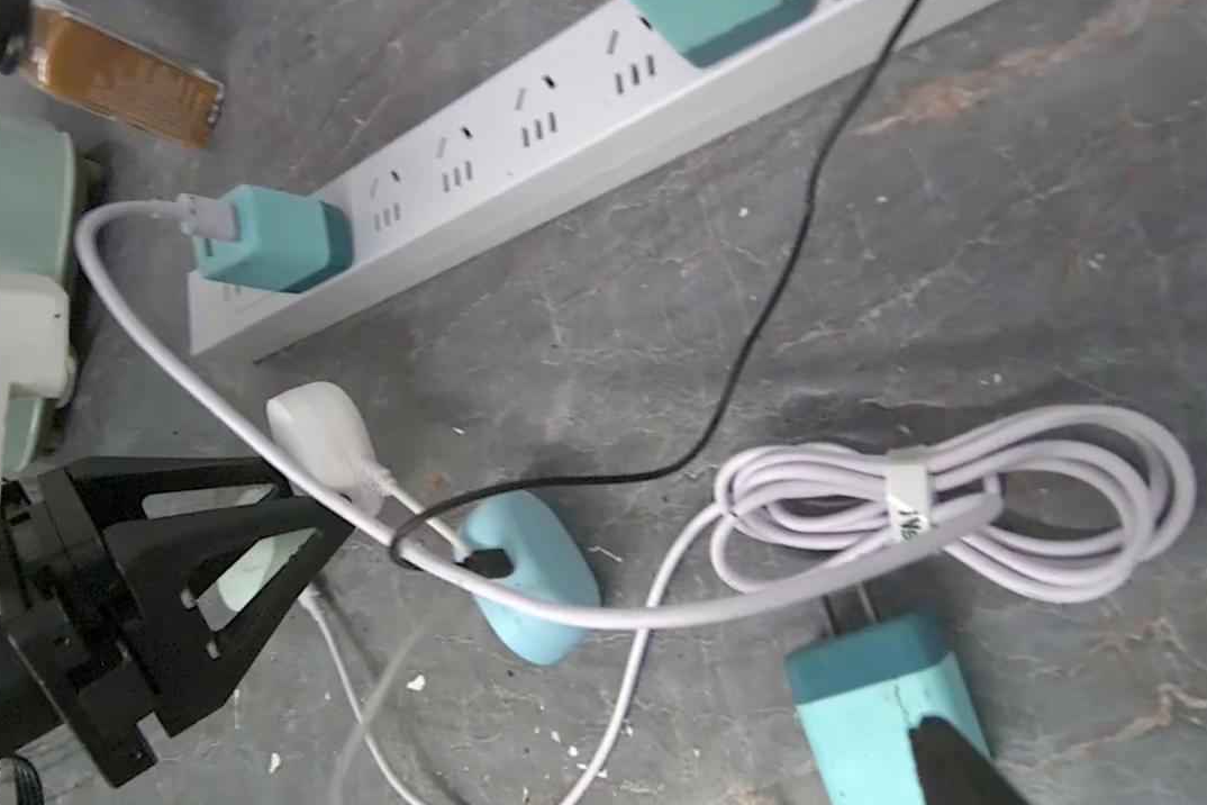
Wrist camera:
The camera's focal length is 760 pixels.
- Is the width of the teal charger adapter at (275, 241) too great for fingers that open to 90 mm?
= No
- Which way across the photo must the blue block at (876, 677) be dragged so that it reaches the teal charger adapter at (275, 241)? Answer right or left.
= left
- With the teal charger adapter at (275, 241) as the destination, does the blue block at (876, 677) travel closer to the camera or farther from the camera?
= farther
